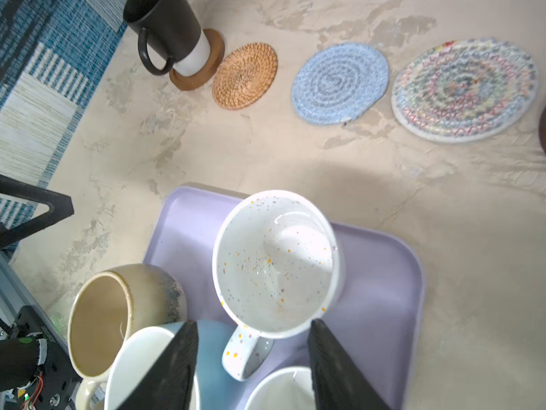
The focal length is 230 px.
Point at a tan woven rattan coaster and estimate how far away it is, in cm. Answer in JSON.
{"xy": [246, 72], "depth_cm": 34.3}
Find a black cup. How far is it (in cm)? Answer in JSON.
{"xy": [164, 23], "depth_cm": 30.8}
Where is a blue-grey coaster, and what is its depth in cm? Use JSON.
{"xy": [340, 83], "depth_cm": 27.1}
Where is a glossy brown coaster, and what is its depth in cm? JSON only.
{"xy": [185, 82], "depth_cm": 39.1}
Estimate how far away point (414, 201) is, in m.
0.213
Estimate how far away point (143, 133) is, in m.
0.416
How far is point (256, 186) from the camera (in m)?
0.288
